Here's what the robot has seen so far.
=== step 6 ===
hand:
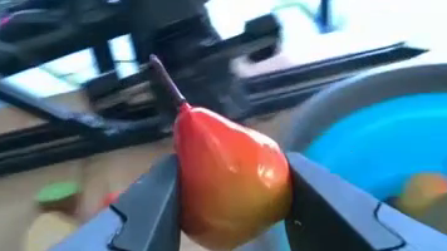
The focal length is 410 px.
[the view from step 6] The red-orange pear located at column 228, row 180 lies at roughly 4 in from the camera.
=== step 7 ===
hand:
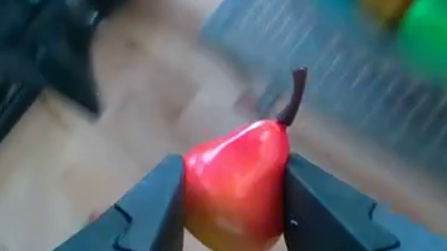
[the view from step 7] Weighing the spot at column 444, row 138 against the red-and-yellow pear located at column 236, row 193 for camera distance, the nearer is the red-and-yellow pear located at column 236, row 193.
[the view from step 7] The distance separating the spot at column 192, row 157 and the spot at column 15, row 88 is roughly 17 in.
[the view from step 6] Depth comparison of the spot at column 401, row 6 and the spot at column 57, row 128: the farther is the spot at column 401, row 6.
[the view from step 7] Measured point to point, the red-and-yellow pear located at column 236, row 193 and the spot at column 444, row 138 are 6 in apart.
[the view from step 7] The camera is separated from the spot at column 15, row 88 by 18 in.
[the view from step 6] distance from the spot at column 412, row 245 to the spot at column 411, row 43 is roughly 26 in
